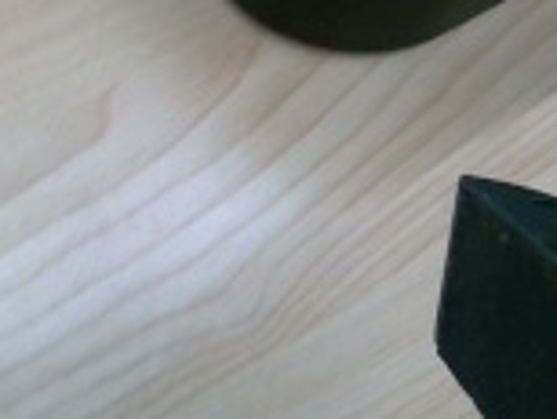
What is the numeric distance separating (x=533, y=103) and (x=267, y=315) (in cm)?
10.0

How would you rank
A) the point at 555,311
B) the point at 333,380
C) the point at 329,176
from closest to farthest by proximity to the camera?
the point at 555,311, the point at 333,380, the point at 329,176

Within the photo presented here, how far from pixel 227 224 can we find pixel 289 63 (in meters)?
0.056

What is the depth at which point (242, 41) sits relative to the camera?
22.9 centimetres

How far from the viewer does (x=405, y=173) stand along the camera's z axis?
21.3 centimetres

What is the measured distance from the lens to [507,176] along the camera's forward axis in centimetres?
21.7

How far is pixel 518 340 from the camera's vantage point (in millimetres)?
97

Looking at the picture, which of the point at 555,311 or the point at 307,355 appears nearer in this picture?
the point at 555,311

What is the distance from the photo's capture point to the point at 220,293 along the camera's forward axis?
7.34 inches

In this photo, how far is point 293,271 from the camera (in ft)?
0.632

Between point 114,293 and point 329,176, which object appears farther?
point 329,176

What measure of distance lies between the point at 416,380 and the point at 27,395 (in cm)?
8.7

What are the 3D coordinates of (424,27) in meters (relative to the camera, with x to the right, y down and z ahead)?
(0.039, -0.050, 0.229)

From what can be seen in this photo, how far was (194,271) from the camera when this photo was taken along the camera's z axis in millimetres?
188

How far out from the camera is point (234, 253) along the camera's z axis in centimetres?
19.2

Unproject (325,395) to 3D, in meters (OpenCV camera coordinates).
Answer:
(0.010, 0.041, 0.177)

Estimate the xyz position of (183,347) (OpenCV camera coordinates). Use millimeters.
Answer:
(-22, 31, 178)

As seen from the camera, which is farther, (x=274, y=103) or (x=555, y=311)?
(x=274, y=103)

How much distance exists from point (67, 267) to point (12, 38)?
76 millimetres

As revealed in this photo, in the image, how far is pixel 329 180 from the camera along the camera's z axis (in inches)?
8.19

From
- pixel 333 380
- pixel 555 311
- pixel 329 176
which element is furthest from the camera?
pixel 329 176

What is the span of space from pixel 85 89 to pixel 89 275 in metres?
0.057

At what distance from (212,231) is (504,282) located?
0.341ft
